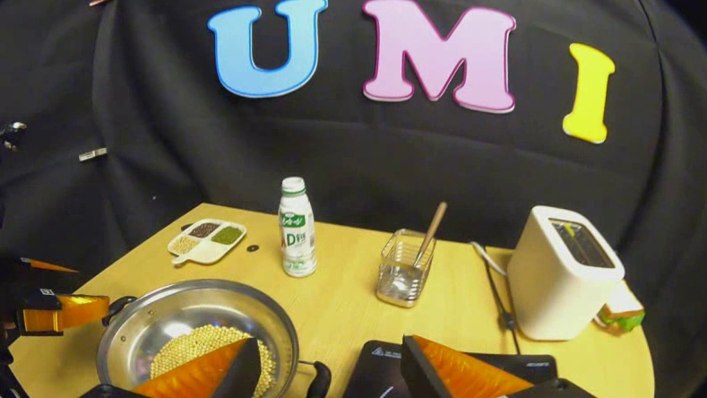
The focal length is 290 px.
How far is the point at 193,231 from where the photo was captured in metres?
0.630

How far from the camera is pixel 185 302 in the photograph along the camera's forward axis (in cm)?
33.7

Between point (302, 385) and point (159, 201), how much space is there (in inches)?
32.02

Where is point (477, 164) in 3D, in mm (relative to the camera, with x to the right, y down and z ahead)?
(319, -103, 692)

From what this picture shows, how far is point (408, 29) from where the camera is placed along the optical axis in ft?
1.910

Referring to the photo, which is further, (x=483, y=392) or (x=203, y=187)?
(x=203, y=187)

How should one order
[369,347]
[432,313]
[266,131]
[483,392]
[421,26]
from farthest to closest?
[266,131]
[421,26]
[432,313]
[369,347]
[483,392]

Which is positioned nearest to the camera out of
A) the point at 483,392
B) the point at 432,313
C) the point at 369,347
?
the point at 483,392

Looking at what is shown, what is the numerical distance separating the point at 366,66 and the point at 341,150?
25.6cm

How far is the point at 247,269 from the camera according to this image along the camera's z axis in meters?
0.537

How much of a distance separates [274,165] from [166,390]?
2.527ft

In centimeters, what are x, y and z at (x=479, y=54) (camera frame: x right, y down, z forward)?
(31.4, -40.2, 57.5)

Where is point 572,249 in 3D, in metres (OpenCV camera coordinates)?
(0.328, 0.078, 0.333)

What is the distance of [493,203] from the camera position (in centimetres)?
72.2

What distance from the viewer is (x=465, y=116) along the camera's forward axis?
2.135 feet

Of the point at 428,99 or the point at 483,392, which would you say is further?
the point at 428,99

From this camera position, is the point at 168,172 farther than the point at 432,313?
Yes

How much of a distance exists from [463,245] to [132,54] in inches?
43.77

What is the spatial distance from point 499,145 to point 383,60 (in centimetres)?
37.1

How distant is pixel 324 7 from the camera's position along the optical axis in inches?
23.07

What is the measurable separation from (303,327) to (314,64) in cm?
66.9

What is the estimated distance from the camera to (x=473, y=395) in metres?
0.074

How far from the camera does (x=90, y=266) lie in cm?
75.5
